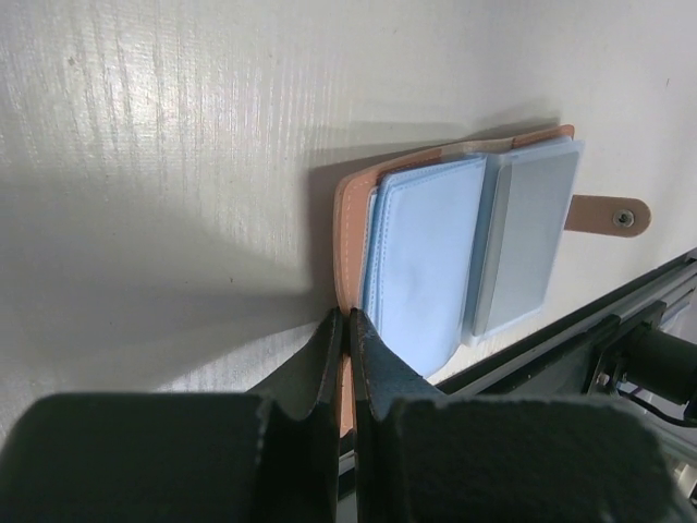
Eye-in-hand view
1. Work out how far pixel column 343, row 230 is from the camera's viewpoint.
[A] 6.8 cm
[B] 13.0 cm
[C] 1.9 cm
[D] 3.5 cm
B
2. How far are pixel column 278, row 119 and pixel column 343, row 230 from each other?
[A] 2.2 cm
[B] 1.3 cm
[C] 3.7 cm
C
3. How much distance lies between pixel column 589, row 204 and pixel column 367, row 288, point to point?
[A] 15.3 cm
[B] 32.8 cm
A
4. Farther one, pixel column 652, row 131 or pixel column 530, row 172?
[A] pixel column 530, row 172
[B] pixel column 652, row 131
B
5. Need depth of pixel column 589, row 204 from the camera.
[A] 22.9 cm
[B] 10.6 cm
A
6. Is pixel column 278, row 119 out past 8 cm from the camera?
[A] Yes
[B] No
A
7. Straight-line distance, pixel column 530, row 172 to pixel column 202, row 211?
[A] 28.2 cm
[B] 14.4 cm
B
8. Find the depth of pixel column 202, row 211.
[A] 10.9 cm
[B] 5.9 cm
A
